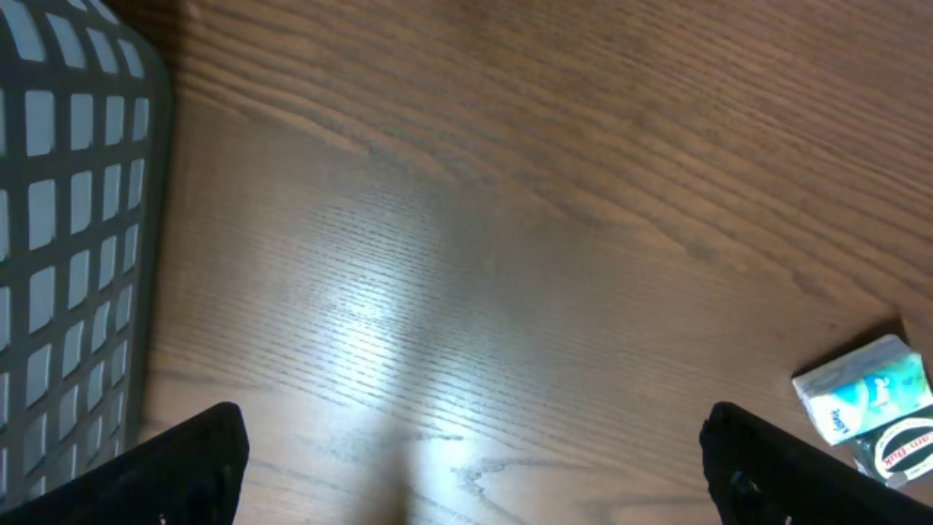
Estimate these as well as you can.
Does aligning the hand with the green packet located at (866, 388) involve moving right?
A. No
B. Yes
B
Along the approach direction, how far is the green packet located at (866, 388) past the fingertips?
A. 0.280 meters
B. 0.654 meters
C. 0.428 meters
D. 0.183 meters
D
